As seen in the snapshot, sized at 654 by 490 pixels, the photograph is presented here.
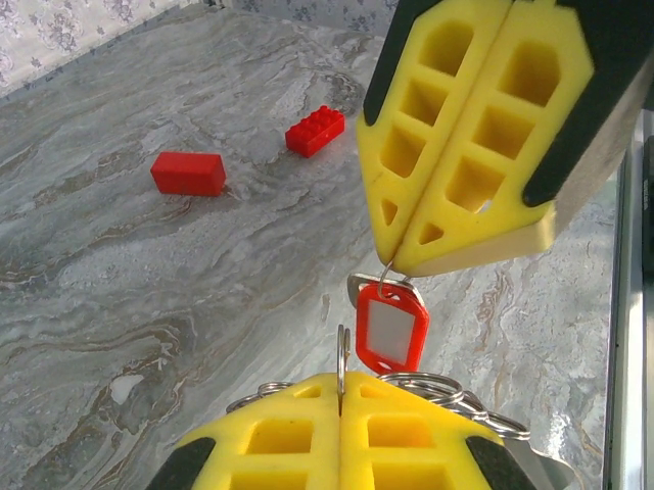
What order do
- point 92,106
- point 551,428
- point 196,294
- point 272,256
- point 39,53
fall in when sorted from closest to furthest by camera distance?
point 551,428, point 196,294, point 272,256, point 92,106, point 39,53

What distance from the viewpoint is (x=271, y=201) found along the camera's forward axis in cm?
38.1

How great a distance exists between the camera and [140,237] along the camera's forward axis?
0.356 metres

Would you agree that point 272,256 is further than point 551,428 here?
Yes

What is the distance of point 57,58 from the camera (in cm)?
57.1

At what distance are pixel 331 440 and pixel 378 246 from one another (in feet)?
0.165

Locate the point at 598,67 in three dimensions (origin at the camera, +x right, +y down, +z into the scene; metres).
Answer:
(0.046, -0.031, 0.068)

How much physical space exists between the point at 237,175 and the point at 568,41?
0.365 meters

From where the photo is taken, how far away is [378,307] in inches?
4.46

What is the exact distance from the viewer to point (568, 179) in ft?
0.242

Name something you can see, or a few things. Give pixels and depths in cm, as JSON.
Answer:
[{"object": "red key", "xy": [388, 329], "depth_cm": 11.5}]

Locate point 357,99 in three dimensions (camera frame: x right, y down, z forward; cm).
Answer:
(3.1, -18.1, 49.5)

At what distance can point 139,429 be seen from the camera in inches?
9.90

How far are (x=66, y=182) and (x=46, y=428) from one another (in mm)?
254

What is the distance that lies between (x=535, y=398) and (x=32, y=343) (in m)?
0.355

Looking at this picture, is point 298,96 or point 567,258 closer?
point 567,258

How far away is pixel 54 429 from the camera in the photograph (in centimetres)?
25.2

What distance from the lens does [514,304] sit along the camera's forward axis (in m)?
0.303
